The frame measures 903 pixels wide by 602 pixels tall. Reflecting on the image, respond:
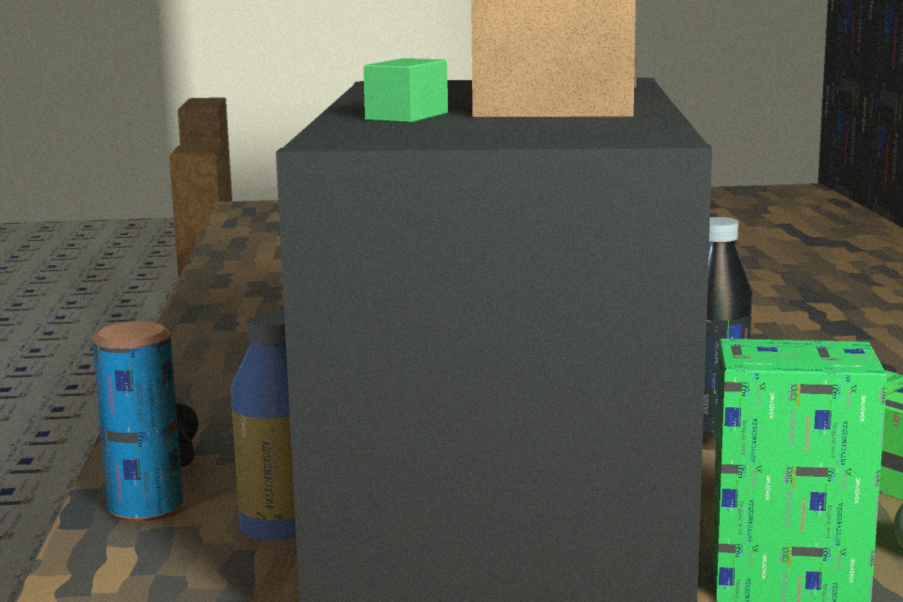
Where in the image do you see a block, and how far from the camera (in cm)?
(405,89), 79.7 cm

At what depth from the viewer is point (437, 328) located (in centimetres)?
72.3

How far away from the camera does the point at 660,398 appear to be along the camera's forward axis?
72.6 centimetres

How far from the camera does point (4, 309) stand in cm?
415.9

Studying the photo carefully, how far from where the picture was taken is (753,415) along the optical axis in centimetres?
79.0

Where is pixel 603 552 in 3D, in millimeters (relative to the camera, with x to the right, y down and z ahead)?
(84, 140, 752)

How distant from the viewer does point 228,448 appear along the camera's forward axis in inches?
42.86

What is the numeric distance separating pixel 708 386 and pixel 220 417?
41.3 cm

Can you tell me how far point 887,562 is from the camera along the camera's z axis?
0.87m

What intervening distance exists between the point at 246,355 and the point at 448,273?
24.3 centimetres

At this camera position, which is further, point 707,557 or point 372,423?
point 707,557

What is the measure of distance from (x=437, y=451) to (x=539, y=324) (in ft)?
0.30

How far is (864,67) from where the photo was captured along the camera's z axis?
194.3 centimetres

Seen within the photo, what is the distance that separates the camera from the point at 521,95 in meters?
0.81

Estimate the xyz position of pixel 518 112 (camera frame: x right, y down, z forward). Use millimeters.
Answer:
(40, -113, 814)

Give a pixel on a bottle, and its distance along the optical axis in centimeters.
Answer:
(263, 434), 90.1 centimeters

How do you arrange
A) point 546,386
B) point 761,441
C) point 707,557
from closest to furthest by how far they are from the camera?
point 546,386, point 761,441, point 707,557

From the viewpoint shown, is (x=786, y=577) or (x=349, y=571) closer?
(x=349, y=571)

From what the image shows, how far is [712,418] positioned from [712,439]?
18mm
